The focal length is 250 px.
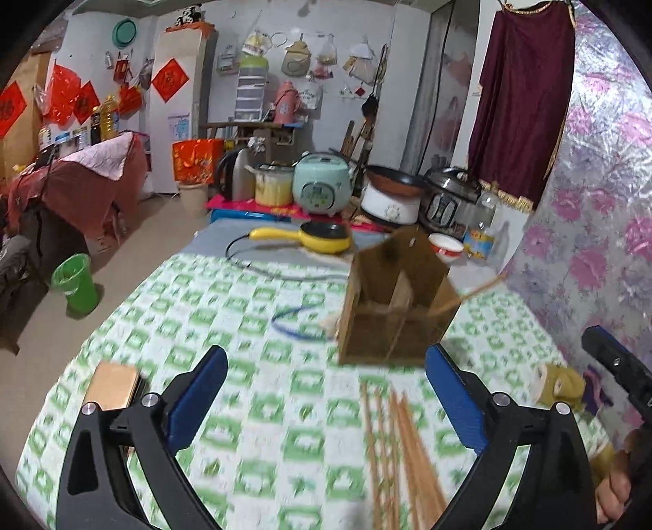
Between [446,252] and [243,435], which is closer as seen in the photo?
[243,435]

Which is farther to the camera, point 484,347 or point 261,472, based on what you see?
point 484,347

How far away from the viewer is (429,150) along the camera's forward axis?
2016 mm

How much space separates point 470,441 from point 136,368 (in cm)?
35.4

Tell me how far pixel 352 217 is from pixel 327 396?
0.734 metres

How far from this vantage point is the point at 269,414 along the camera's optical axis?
0.263 meters

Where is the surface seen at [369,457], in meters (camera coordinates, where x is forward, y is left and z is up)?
(0.229, -0.049, -0.204)

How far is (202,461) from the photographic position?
0.624 feet

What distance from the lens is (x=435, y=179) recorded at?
86.3 cm

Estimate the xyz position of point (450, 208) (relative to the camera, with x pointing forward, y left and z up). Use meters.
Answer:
(0.821, -0.453, 0.256)

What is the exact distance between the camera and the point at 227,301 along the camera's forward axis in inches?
16.94

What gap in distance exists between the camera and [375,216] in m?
0.875

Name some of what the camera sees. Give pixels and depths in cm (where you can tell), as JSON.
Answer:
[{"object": "tan box", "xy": [111, 385]}, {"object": "yellow electric pan", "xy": [321, 237], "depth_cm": 65.2}, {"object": "brown slatted wooden utensil holder", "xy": [397, 304], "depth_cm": 32.3}]

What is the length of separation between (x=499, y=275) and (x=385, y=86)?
72.46 inches

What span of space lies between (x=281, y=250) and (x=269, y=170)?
1.268 feet

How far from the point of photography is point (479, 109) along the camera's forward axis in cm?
77.7

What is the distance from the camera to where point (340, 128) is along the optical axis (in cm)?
204.3
